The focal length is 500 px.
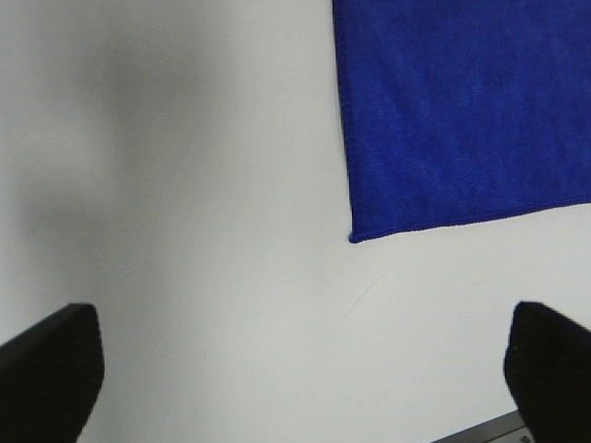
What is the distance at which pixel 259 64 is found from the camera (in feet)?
0.73

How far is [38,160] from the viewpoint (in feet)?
0.66

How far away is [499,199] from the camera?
0.28 meters

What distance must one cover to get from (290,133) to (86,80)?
3.43 inches

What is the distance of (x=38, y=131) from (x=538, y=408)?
19.0cm

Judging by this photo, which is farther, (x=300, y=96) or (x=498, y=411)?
(x=498, y=411)

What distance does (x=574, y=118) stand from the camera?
0.29 metres

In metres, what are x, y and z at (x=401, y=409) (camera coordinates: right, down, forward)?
(0.058, 0.103, 0.281)

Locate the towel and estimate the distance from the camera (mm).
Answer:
(482, 96), 263 mm

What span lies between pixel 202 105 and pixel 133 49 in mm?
34

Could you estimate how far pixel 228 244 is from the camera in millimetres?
231

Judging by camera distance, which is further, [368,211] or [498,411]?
[498,411]

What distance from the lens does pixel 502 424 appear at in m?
0.31

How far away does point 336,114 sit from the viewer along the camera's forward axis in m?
0.24

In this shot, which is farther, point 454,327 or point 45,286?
point 454,327

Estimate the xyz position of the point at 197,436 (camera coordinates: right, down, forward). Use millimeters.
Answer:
(-45, 100, 241)

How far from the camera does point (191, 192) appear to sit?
221 millimetres

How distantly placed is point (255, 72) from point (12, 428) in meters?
0.17
